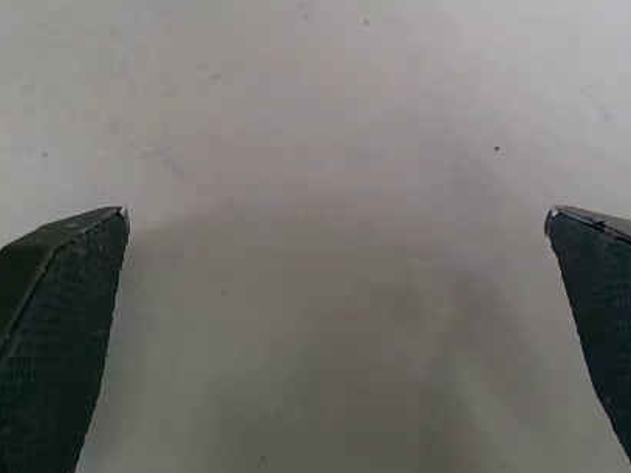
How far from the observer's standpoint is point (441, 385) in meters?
0.107

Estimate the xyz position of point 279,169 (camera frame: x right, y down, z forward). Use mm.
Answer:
(-8, -14, 126)

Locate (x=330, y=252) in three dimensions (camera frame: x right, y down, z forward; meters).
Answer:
(0.003, 0.003, 0.118)

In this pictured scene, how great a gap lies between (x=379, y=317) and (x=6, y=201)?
71 millimetres

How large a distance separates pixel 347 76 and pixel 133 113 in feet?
0.174

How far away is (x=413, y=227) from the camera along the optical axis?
0.125 meters

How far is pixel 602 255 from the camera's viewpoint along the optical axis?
89 millimetres

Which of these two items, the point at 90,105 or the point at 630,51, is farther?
the point at 630,51

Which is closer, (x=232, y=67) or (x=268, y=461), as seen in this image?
(x=268, y=461)

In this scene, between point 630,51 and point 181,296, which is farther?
point 630,51

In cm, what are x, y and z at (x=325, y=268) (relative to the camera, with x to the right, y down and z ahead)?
(0.2, 0.6, 11.6)

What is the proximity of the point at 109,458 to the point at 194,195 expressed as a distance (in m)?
0.050

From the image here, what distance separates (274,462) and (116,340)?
0.032 m

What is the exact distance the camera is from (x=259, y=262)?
0.113m

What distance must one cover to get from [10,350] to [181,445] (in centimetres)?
3.9

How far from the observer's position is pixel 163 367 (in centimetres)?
9.9

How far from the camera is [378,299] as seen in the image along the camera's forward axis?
0.375ft

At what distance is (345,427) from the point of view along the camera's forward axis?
0.328 feet

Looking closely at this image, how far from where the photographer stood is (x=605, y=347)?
3.50 inches

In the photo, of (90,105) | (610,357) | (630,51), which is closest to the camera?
(610,357)

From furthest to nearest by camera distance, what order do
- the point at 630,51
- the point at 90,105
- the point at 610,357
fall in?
1. the point at 630,51
2. the point at 90,105
3. the point at 610,357

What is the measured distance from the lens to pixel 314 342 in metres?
0.107

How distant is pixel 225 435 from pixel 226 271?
0.095 feet
